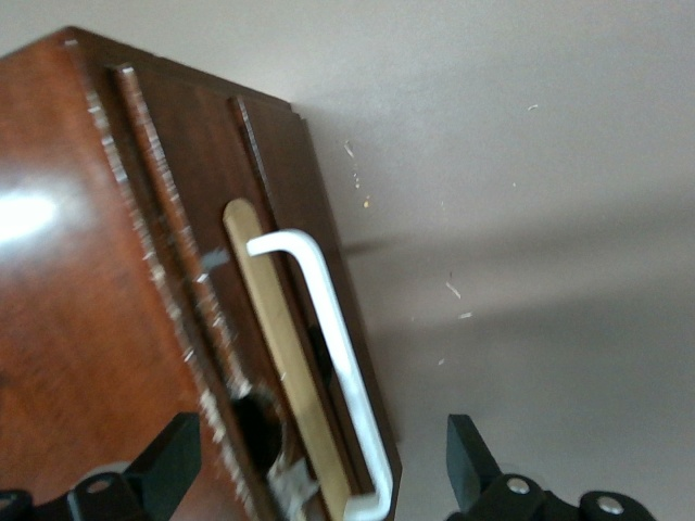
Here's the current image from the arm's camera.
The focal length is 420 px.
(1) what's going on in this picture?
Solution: a gripper's two black fingers are near a worn dark brown wooden piece with a curved white handle on it, next to a scuffed pale wall.
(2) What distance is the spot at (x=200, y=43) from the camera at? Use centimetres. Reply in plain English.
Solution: It's 34.4 cm away.
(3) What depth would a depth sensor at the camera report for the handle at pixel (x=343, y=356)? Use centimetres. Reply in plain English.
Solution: Estimated at 20.4 cm.
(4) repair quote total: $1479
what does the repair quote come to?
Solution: $1479
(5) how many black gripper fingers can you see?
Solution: two
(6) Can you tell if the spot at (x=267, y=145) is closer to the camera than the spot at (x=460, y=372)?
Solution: Yes
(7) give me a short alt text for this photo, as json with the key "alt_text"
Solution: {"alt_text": "close view of a worn wooden door edge with a curved handle, beside a scuffed wall"}
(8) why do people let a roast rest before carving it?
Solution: resting lets the juices settle so less of them run out when you slice it.
